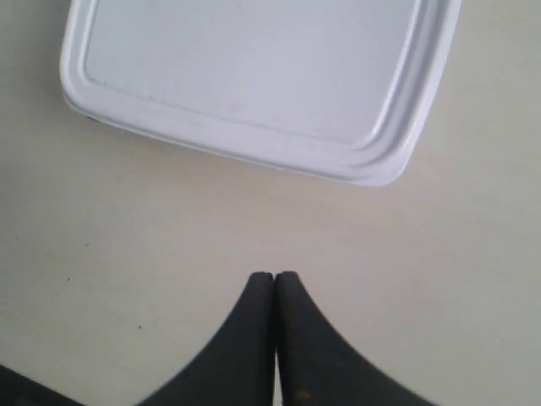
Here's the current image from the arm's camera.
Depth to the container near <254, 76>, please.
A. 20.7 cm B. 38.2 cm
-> A.
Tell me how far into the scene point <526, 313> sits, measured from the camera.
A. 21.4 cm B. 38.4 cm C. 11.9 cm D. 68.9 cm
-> A.
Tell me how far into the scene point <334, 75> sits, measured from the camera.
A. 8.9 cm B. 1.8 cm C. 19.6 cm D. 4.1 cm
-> C.
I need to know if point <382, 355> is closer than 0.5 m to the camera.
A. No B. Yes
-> B.
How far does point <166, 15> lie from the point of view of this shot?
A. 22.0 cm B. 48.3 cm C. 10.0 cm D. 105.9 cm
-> A.
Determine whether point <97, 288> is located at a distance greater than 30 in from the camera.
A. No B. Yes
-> A.
